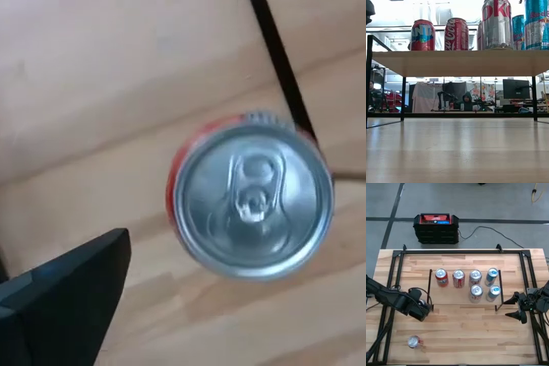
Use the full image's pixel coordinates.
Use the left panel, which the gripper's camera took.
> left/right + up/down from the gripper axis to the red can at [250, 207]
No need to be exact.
0 cm to the left, 1 cm up.
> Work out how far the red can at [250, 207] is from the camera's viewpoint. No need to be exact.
Roughly 11 cm.
